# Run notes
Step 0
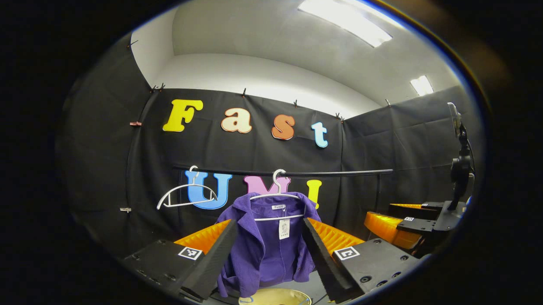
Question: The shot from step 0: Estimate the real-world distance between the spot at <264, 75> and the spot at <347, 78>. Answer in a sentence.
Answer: distance from the spot at <264, 75> to the spot at <347, 78> is roughly 160.8 centimetres

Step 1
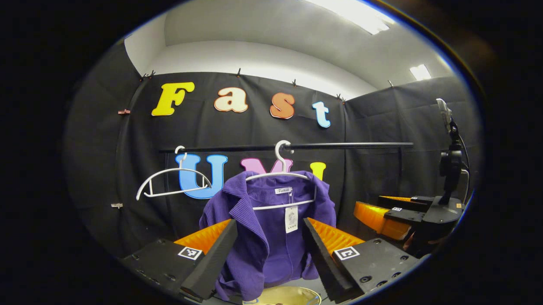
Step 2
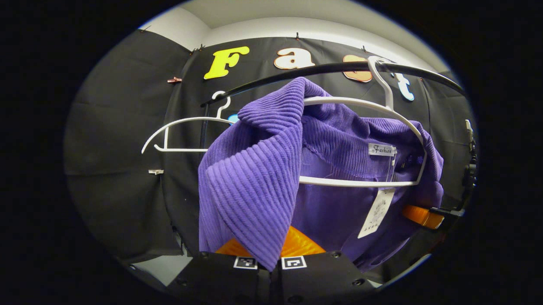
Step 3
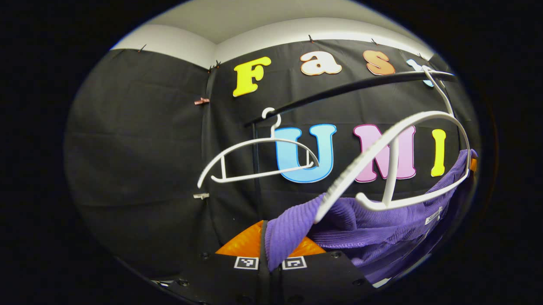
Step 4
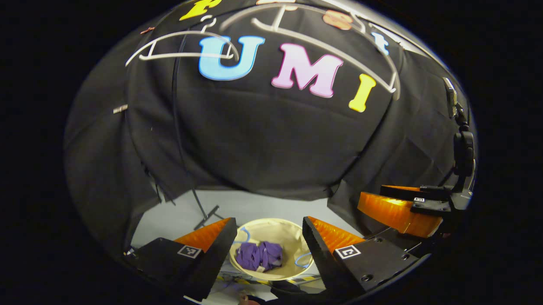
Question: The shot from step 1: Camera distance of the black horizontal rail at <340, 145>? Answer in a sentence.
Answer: Measured from the camera, the black horizontal rail at <340, 145> is 32.1 centimetres away.

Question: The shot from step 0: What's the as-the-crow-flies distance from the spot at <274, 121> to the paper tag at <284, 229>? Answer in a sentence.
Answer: distance from the spot at <274, 121> to the paper tag at <284, 229> is roughly 91.7 centimetres

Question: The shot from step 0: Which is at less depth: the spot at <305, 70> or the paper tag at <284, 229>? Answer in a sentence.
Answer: Between the spot at <305, 70> and the paper tag at <284, 229>, the lens is nearest to the paper tag at <284, 229>.

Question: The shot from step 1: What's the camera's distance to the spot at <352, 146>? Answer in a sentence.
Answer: By my estimate, the spot at <352, 146> is 30.9 centimetres from the camera.

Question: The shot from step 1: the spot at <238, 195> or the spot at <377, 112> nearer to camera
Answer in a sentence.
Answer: Of the spot at <238, 195> and the spot at <377, 112>, the one in front from the camera's view is the spot at <238, 195>.

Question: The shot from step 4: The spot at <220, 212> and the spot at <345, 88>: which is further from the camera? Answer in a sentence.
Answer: Looking at the spot at <220, 212> and the spot at <345, 88>, the one further back is the spot at <220, 212>.

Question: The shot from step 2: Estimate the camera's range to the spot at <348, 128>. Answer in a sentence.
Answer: From the lens, the spot at <348, 128> is about 12.8 centimetres away.

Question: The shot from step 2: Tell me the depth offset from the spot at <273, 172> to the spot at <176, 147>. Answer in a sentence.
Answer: Subtracting the depth of the spot at <273, 172> from that of the spot at <176, 147> gives 67.7 centimetres.

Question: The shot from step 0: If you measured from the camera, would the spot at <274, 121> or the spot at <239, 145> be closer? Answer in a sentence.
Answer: When the spot at <274, 121> and the spot at <239, 145> are compared by distance to the camera, the closer is the spot at <239, 145>.

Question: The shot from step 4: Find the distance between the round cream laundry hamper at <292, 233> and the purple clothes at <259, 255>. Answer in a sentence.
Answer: The round cream laundry hamper at <292, 233> and the purple clothes at <259, 255> are 25.3 centimetres apart.

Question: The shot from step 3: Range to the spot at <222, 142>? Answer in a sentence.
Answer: The spot at <222, 142> lies at roughly 83.8 centimetres from the camera.

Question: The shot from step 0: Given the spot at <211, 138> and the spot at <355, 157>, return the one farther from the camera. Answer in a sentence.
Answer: Of the spot at <211, 138> and the spot at <355, 157>, the camera is farther from the spot at <355, 157>.

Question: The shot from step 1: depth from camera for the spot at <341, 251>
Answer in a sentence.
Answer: The distance between the lens and the spot at <341, 251> is 6.0 centimetres.

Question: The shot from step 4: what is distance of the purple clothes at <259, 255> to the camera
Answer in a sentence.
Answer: The picture puts the purple clothes at <259, 255> at a depth of 57.5 centimetres.

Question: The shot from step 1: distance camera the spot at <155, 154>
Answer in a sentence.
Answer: Measured from the camera, the spot at <155, 154> is 65.2 centimetres away.

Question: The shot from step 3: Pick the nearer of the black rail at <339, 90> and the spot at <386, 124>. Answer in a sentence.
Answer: Out of the black rail at <339, 90> and the spot at <386, 124>, closest to the camera is the black rail at <339, 90>.

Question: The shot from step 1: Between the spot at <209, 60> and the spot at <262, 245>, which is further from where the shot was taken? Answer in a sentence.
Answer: Of the spot at <262, 245> and the spot at <209, 60>, the more remote from the camera is the spot at <209, 60>.

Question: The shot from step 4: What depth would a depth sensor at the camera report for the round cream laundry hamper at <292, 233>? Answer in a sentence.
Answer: The round cream laundry hamper at <292, 233> appears at a camera distance of 60.7 centimetres.

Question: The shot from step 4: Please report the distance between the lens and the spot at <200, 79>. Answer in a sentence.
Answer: The distance from the camera to the spot at <200, 79> is 53.6 centimetres.

